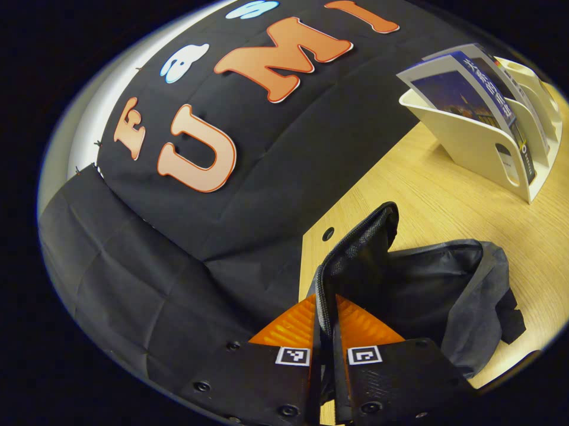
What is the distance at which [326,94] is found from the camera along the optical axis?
47.6cm

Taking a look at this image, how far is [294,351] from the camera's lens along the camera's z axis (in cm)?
6.1

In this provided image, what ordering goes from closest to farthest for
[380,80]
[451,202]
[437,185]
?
[451,202], [437,185], [380,80]

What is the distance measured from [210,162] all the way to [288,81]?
0.425 metres

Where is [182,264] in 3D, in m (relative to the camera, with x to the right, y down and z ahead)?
(-0.581, 0.313, 0.908)

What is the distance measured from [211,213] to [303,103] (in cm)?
62.7

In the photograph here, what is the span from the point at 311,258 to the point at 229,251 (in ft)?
1.685

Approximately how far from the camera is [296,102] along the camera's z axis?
501 millimetres

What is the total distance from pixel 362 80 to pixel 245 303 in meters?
1.195

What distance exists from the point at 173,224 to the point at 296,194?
2.315 ft

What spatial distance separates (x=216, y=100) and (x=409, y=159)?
665mm

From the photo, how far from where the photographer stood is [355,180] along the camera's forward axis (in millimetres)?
634

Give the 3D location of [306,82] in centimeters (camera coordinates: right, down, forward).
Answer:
(4.2, -46.2, 45.5)

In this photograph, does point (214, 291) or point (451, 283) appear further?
point (214, 291)

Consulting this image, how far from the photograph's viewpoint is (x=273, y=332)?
0.083m

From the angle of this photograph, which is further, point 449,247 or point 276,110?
point 276,110

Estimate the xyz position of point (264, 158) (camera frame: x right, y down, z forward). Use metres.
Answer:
(-0.076, -0.215, 0.633)

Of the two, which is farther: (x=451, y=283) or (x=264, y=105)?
(x=264, y=105)

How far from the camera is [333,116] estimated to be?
0.517 m

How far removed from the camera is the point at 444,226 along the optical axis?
0.237 m

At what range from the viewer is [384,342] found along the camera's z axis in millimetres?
62

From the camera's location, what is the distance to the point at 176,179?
2.414 feet

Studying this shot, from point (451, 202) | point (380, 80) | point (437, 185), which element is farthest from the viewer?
point (380, 80)
